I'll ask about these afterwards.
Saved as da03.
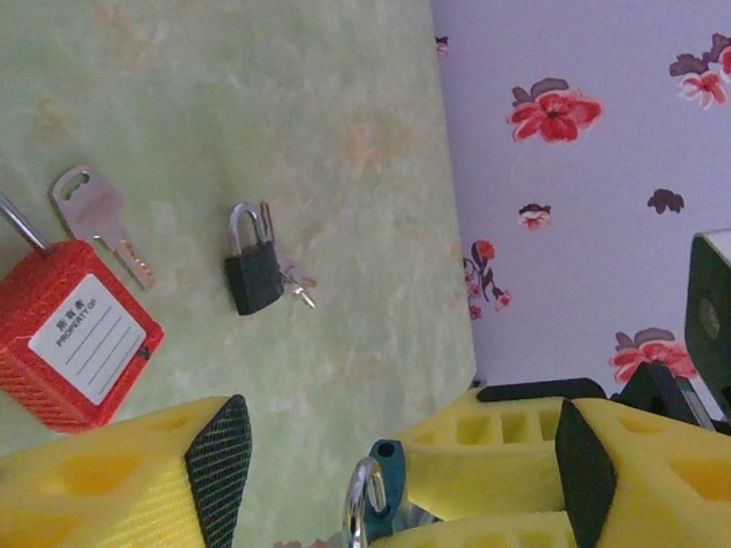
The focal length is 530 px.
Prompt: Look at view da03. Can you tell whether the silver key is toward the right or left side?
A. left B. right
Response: A. left

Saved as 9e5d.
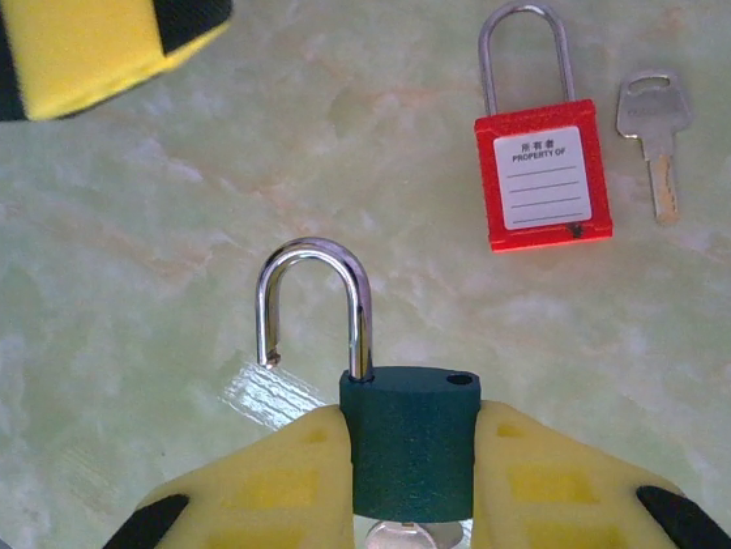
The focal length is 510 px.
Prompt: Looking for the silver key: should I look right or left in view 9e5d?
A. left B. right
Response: B. right

